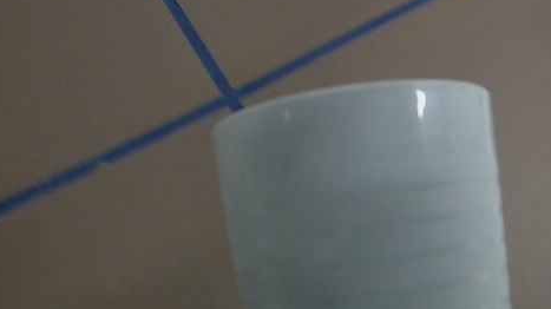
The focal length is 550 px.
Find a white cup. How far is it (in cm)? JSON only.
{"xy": [362, 192], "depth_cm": 13.2}
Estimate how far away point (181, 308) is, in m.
0.355
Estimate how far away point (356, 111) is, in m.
0.136
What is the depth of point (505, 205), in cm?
46.2
